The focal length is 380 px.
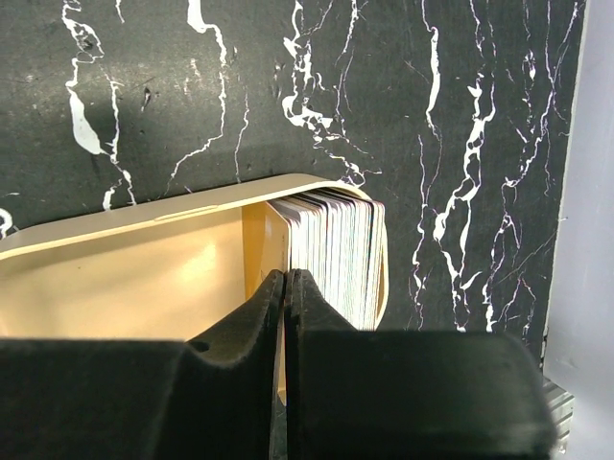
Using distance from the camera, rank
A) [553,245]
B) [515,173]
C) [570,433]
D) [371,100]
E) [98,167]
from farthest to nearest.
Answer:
[553,245] > [515,173] > [371,100] > [98,167] > [570,433]

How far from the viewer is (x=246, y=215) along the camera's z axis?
0.195 meters

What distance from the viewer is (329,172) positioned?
22.1 centimetres

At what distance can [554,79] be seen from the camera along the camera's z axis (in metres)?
0.284

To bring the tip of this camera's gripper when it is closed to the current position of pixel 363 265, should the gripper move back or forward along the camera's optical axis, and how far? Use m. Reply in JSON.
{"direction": "forward", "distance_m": 0.027}

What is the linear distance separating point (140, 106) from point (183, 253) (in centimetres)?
7.2

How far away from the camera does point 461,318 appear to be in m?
0.312

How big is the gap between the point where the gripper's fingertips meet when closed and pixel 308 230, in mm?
21

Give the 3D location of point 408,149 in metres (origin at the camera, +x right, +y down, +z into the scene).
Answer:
(0.064, -0.054, 0.242)

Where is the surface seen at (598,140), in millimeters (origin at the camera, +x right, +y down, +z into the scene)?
(254, -82, 326)

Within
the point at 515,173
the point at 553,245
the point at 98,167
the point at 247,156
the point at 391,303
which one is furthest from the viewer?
the point at 553,245

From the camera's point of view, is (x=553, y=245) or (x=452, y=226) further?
(x=553, y=245)

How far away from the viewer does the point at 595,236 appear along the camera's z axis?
0.355 m

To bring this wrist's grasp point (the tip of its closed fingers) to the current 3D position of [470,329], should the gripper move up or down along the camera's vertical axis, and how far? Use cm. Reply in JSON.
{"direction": "down", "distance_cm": 6.5}

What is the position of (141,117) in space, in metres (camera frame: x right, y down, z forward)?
(-0.076, -0.053, 0.171)

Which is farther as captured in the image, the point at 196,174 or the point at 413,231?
the point at 413,231

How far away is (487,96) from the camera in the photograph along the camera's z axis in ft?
0.851

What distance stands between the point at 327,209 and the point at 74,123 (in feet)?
0.377

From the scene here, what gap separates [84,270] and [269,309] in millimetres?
115

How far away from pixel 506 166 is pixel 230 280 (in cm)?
22.3

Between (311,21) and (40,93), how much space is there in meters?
0.129

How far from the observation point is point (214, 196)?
0.176m

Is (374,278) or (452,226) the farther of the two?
(452,226)

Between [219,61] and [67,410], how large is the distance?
0.588 ft

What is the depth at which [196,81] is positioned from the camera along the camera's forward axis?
17.7 cm

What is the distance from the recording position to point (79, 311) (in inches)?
6.92

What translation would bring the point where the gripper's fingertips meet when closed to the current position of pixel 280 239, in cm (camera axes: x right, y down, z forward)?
(-0.3, -1.4, 1.1)
